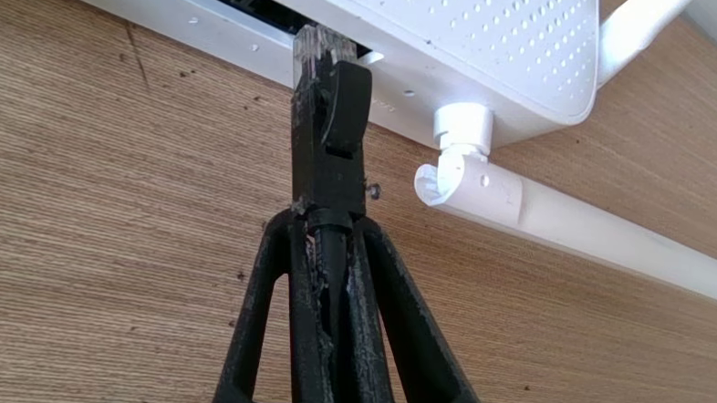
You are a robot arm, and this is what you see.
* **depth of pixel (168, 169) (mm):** 124
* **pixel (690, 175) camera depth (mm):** 299
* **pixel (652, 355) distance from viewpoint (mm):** 245
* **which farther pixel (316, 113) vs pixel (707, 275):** pixel (707, 275)
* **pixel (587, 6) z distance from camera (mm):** 169
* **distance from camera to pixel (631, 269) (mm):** 189
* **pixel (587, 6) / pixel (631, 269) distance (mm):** 77
